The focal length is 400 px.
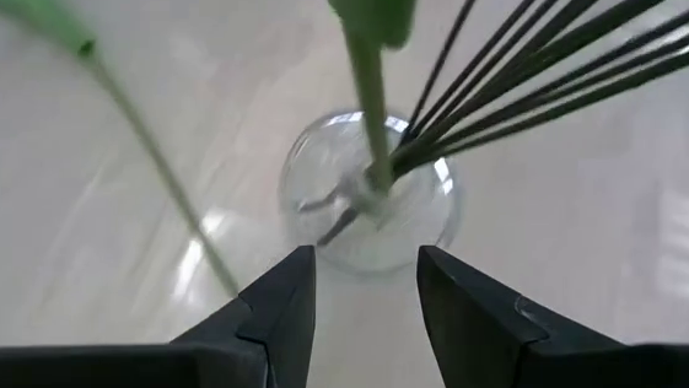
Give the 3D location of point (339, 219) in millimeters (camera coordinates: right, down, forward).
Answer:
(-3, 15, 230)

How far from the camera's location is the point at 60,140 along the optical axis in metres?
0.210

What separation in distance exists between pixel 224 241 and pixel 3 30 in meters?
0.178

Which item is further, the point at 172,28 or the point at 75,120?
the point at 172,28

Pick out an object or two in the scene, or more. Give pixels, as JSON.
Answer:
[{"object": "clear glass vase", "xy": [366, 190]}]

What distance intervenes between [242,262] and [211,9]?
6.45 inches

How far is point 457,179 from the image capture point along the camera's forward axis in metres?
0.253

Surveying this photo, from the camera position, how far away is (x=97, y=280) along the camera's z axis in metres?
0.195

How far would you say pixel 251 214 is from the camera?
0.221 metres

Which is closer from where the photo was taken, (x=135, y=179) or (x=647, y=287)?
(x=135, y=179)

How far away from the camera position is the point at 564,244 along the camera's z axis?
0.838ft

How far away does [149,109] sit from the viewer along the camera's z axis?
0.225 metres

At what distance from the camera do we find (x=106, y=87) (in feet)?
0.734

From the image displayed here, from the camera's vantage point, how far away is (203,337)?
0.195 feet

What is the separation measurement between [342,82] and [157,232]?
14.3cm

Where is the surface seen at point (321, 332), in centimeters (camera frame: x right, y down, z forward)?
(-1.3, 7.3, 21.0)

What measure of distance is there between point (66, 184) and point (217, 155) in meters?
0.080
